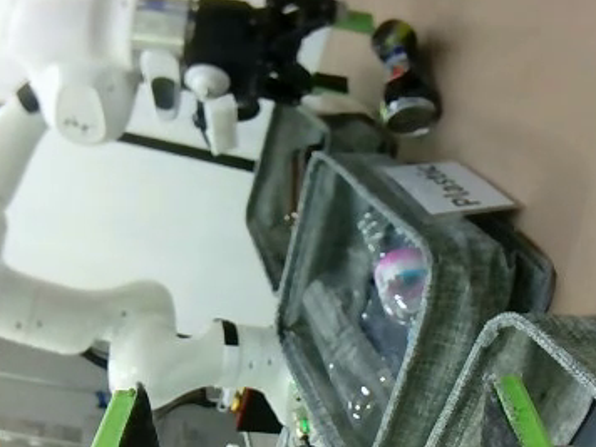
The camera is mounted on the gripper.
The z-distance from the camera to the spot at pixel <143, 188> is 158.5 centimeters.
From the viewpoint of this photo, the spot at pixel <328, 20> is 54.6 centimeters away.
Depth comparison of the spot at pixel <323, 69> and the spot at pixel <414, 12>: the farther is the spot at pixel <323, 69>.
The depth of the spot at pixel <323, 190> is 63.3 centimeters.
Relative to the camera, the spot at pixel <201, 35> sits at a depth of 53.4 centimeters.
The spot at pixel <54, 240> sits 171.5 centimeters from the camera.
